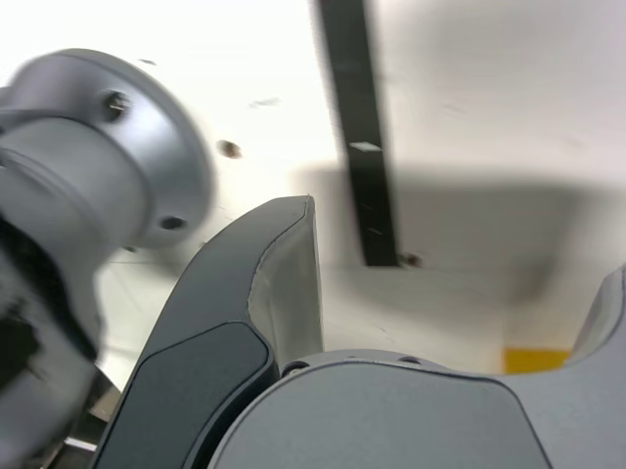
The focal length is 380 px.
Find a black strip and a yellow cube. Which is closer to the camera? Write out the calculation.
Black strip: at (362, 138), depth ≈ 15.7 cm
Yellow cube: at (534, 359), depth ≈ 20.9 cm
Depths: 15.7 < 20.9
Closer: black strip
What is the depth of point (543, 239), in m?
0.166
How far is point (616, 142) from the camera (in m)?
0.134
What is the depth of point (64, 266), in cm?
13.3
